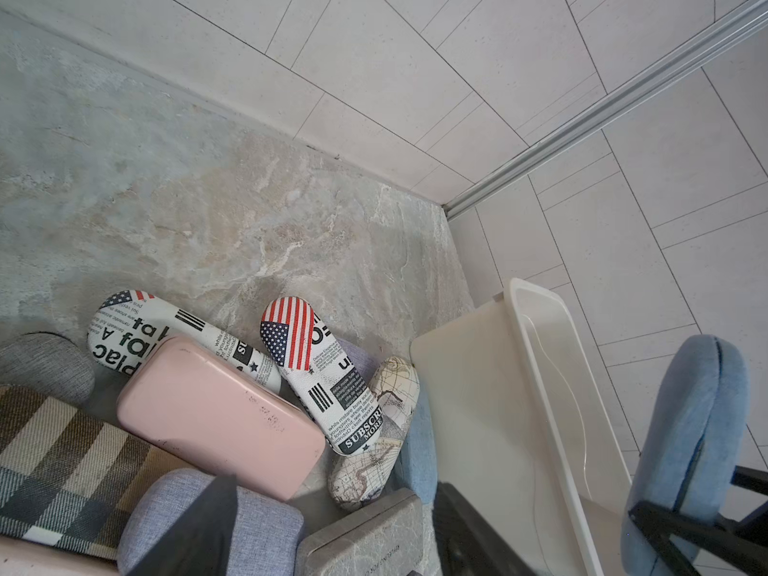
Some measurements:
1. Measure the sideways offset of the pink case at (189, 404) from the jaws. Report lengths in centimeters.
10.7 cm to the left
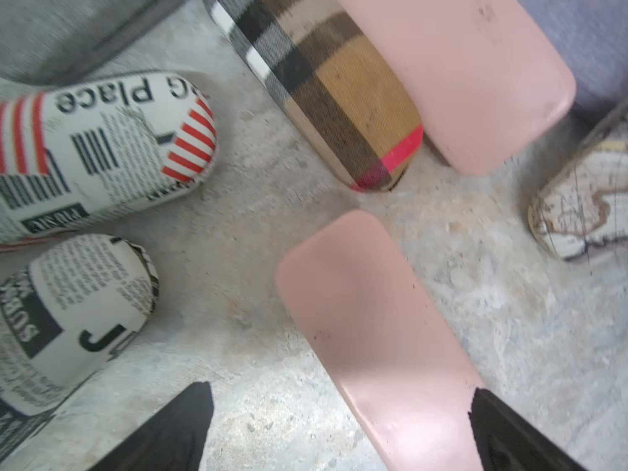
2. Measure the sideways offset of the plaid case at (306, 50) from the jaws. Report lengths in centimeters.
2.0 cm to the left
